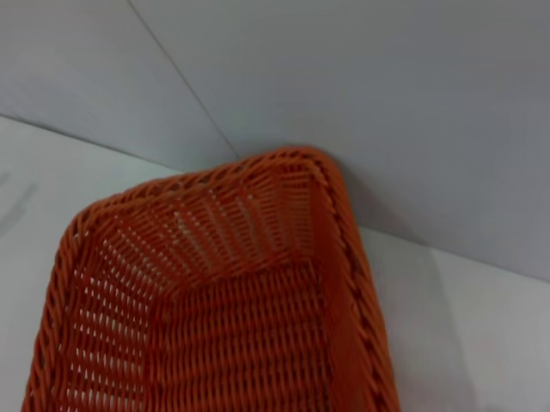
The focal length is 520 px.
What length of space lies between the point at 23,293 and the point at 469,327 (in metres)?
0.420

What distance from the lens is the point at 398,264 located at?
16.23 inches

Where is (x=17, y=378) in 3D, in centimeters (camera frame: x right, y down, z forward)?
(-23.8, 15.5, 47.4)

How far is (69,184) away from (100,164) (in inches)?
1.73

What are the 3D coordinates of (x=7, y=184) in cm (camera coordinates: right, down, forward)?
(-32.1, -2.6, 61.6)

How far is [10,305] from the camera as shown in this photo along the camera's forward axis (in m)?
0.523

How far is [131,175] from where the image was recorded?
54.2 centimetres

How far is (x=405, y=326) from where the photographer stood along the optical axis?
38.7 cm

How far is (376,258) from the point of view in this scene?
425 millimetres

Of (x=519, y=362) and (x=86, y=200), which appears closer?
(x=519, y=362)

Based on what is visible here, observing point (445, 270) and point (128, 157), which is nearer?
point (445, 270)

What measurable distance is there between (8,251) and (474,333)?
473 mm

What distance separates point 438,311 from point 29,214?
0.443 m

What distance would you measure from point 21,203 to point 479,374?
501mm

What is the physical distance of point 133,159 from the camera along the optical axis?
55.4 centimetres

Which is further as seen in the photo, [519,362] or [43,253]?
[43,253]

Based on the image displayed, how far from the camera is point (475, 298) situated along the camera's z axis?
1.245ft

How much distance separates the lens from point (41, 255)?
542 mm

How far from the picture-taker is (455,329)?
37.3 cm

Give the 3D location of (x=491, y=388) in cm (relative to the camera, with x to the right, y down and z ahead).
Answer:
(13.8, 11.9, 34.5)

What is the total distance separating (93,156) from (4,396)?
0.256 metres
